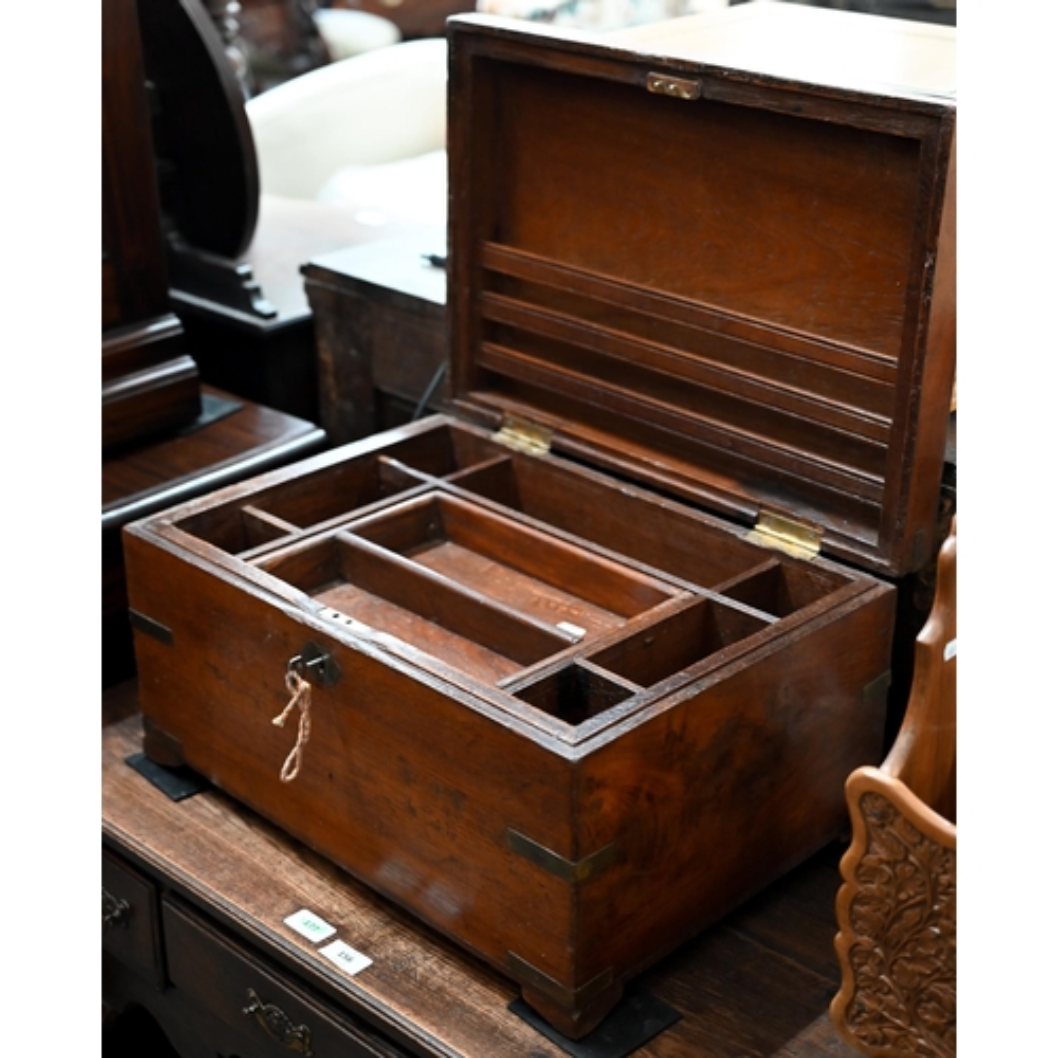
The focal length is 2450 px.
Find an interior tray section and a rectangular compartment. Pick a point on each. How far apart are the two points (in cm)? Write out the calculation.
Interior tray section: pixel (466, 582), depth ≈ 171.5 cm
Rectangular compartment: pixel (415, 606), depth ≈ 166.4 cm
Gap in the image plane ≈ 3.6 cm
Depth gap = 171.5 − 166.4 = 5.1 cm
Straight-line distance = √(gap in the image plane² + depth gap²) = √(3.6² + 5.1²) = 6.2 cm
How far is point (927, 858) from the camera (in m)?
1.366
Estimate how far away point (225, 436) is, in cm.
200.8
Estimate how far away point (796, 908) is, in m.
1.614
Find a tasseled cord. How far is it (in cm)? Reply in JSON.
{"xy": [303, 722], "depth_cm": 156.6}
